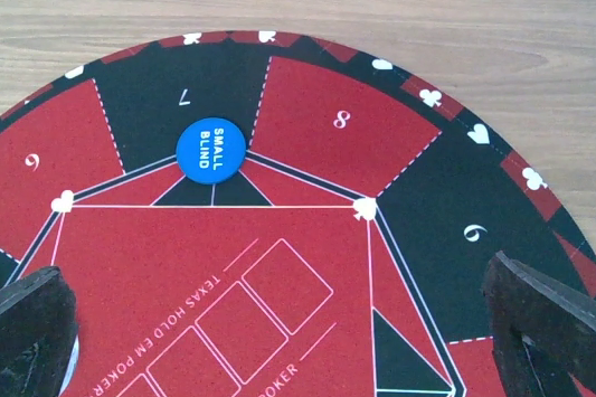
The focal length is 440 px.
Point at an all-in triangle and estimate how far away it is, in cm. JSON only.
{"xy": [393, 301], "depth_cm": 25.6}
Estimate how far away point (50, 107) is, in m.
0.332
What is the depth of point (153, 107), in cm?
32.4
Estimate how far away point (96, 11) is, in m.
0.371
